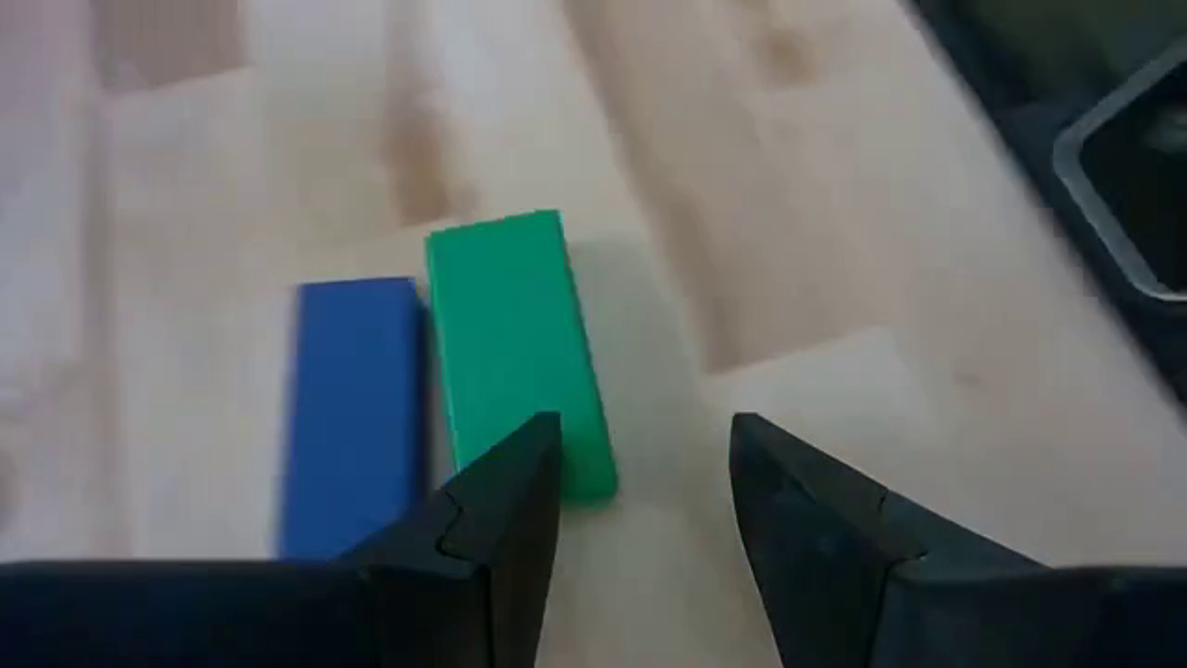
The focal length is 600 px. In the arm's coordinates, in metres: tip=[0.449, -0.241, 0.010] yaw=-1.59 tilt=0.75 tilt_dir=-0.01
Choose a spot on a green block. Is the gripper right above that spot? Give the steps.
Green block: pixel (510, 334)
Spot straight below the gripper: (646, 465)
Error right in the picture ≈ -0.027 m
Error up in the picture ≈ 0.021 m
Picture right, in the arm's axes = (cos(yaw), sin(yaw)) = (cos(-1.59), sin(-1.59)) = (-0.019, -1.000)
Picture up, in the arm's axes = (-sin(yaw), cos(yaw)) = (1.000, -0.019)
Move = error right · picture right + error up · picture up = -0.027 · (-0.019, -1.000) + 0.021 · (1.000, -0.019) = (0.022, 0.027) m
New position = tip + move = (0.449, -0.241) + (0.022, 0.027) = (0.471, -0.214) m
Distance to move = √(0.022² + 0.027²) = 0.035 m
Lined up (within 0.02 m)? 0.035 ≥ 0.02, so no
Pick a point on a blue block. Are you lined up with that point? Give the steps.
Blue block: pixel (353, 409)
Spot straight below the gripper: (646, 465)
Error right in the picture ≈ -0.056 m
Error up in the picture ≈ 0.007 m
Picture right, in the arm's axes = (cos(yaw), sin(yaw)) = (cos(-1.59), sin(-1.59)) = (-0.019, -1.000)
Picture up, in the arm's axes = (-sin(yaw), cos(yaw)) = (1.000, -0.019)
Move = error right · picture right + error up · picture up = -0.056 · (-0.019, -1.000) + 0.007 · (1.000, -0.019) = (0.008, 0.056) m
New position = tip + move = (0.449, -0.241) + (0.008, 0.056) = (0.457, -0.185) m
Distance to move = √(0.008² + 0.056²) = 0.057 m
Lined up (within 0.02 m)? 0.057 ≥ 0.02, so no
